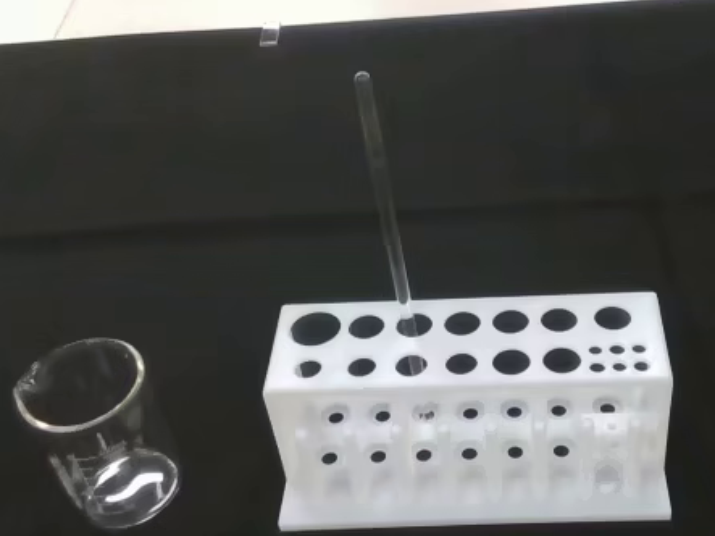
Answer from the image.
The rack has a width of 13 centimeters.
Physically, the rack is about 23 centimeters in length.
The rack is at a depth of 56 centimeters.
